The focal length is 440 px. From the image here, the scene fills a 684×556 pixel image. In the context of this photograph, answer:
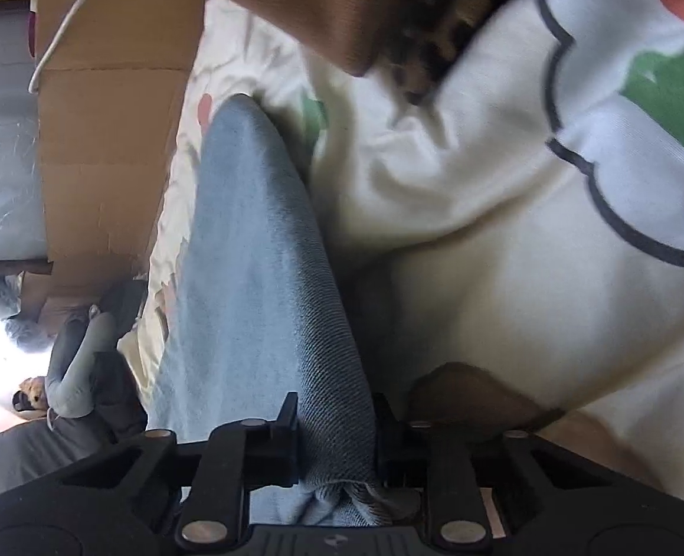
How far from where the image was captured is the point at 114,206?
0.706 m

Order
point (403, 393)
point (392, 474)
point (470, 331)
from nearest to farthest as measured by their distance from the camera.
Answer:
point (392, 474)
point (470, 331)
point (403, 393)

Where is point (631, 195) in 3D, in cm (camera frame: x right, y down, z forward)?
(7.0, -2.1, 8.9)

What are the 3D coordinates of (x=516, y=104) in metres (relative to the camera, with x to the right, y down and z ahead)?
(0.052, -0.052, 0.116)

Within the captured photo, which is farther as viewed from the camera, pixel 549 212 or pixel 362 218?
pixel 362 218

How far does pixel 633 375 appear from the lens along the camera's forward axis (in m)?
0.089

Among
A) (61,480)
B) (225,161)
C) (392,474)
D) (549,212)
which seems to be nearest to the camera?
(61,480)

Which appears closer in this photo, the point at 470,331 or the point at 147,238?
the point at 470,331

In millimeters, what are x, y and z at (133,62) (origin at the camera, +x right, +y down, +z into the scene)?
(-254, -268, 447)

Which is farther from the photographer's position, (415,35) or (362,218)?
(362,218)

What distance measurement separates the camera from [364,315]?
0.599ft

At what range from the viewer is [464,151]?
0.441 feet

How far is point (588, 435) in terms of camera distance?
98 mm

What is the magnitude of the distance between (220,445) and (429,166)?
111mm

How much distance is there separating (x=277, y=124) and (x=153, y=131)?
1.397 feet

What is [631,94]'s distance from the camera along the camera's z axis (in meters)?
0.084

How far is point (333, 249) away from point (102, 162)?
574 mm

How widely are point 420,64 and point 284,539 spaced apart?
14.0 centimetres

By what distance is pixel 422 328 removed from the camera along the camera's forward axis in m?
0.154

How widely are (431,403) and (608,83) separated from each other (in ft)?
0.387

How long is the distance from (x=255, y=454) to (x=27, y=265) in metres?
0.964

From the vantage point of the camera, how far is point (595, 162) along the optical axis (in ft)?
0.317

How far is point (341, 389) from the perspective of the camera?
112 mm
